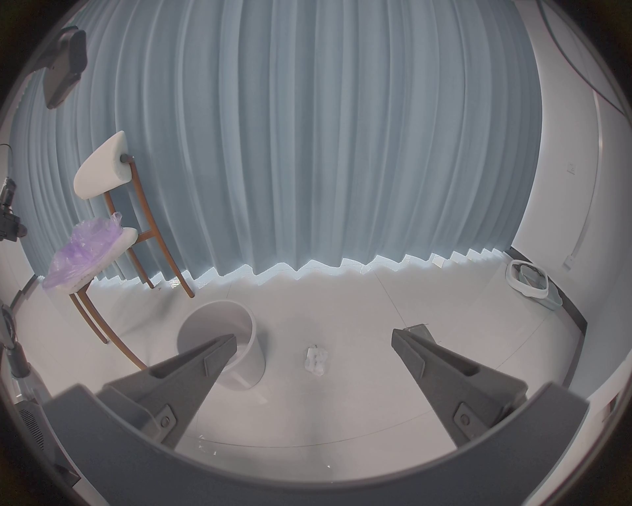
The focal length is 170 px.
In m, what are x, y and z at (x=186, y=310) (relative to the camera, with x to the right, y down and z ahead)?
(-0.628, 0.273, 0.685)

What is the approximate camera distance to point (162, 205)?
23.47 inches

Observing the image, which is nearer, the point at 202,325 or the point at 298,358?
the point at 202,325

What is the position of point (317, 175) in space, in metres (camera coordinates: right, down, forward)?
(0.011, -0.349, 0.718)

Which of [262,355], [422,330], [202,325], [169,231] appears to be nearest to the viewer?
[202,325]

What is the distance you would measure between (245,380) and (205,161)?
79.9cm

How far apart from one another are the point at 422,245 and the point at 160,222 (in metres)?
1.452

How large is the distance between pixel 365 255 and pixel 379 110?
70.5cm

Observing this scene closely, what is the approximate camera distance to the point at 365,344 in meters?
0.586

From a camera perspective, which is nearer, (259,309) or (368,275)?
(259,309)

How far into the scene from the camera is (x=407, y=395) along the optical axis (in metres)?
0.410

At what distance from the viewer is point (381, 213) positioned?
2.611ft

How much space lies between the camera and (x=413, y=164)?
0.678 metres

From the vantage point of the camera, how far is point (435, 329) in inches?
23.79

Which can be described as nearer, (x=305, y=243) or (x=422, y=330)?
(x=422, y=330)

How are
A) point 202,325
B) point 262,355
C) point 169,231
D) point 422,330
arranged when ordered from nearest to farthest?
point 202,325 → point 262,355 → point 422,330 → point 169,231

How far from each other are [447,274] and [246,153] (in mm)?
1256

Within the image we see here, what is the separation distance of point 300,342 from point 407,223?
78.2 centimetres

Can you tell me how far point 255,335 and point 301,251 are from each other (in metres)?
0.535

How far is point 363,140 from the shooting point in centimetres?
62.1

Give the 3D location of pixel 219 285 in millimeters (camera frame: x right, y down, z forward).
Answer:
(-521, 169, 847)

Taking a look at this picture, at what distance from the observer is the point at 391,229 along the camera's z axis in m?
0.876

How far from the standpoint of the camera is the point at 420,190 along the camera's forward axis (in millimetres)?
734
